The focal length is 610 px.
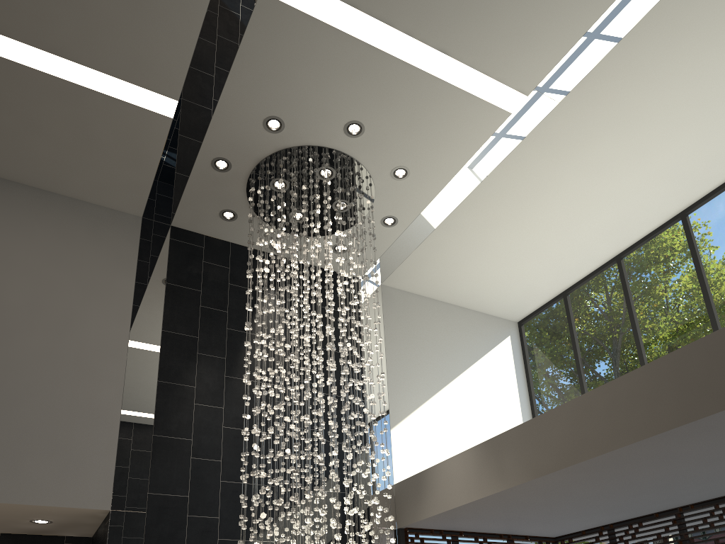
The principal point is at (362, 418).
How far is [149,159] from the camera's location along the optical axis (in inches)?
225

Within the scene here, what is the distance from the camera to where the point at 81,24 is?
14.7ft

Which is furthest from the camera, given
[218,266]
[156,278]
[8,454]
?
[218,266]

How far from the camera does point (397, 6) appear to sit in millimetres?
4462

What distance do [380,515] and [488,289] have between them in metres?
4.41

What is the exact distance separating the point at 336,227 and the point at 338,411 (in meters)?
1.96

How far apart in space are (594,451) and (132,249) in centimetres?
486

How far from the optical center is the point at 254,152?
5691mm

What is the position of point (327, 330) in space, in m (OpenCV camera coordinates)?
(-0.32, -0.80, 5.54)

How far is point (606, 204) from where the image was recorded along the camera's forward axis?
6.57 metres

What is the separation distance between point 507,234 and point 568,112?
5.52 feet

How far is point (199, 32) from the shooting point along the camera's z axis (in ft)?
15.0

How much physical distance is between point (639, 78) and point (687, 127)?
2.84 feet

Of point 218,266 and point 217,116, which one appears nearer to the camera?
point 217,116

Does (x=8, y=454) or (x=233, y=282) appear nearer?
(x=8, y=454)

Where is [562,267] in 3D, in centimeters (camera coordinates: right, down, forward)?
(250, -189, 762)

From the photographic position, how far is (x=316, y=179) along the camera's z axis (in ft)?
18.6

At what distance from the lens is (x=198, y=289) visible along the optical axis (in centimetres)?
648

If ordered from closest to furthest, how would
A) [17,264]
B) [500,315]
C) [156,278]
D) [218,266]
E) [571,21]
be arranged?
1. [571,21]
2. [17,264]
3. [156,278]
4. [218,266]
5. [500,315]

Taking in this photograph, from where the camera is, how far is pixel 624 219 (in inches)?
268

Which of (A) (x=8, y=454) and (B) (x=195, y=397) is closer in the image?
(A) (x=8, y=454)

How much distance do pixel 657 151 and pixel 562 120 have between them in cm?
113

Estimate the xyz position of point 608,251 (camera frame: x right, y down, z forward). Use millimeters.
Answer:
(2963, -2018, 7353)
